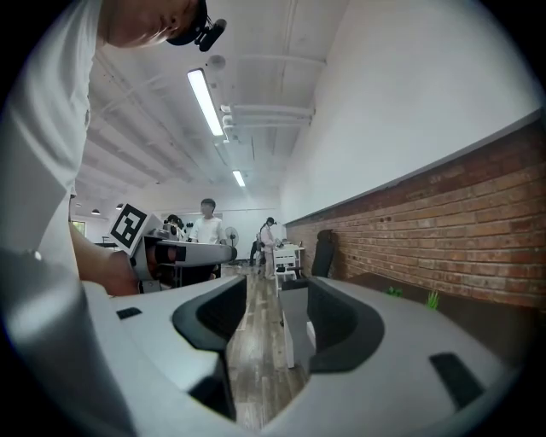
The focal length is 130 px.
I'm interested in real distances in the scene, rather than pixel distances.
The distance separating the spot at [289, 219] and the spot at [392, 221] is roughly 292.7cm.
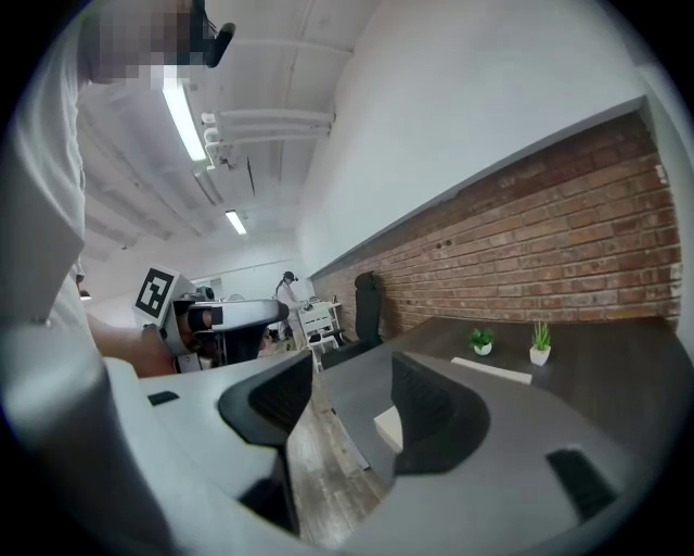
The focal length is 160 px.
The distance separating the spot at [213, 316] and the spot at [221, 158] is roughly 233.1cm.
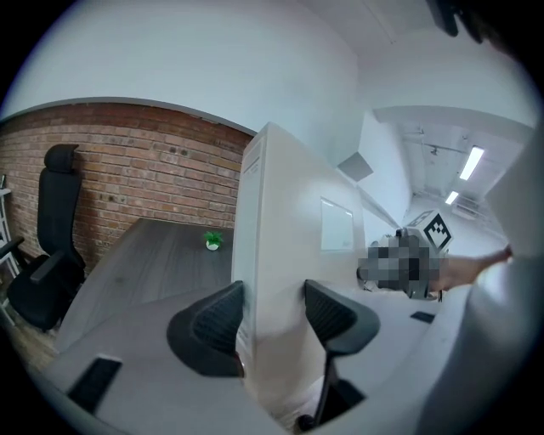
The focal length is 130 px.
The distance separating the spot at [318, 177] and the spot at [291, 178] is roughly 3.5cm.
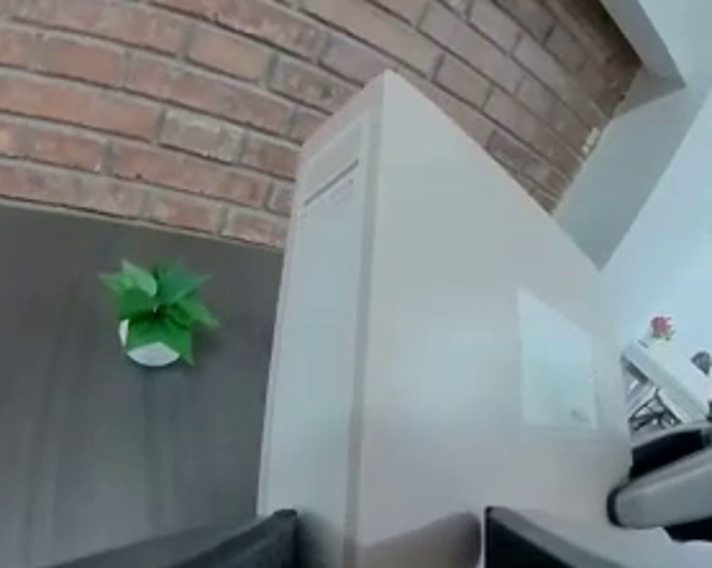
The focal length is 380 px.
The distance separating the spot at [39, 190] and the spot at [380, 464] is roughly 63.4cm.
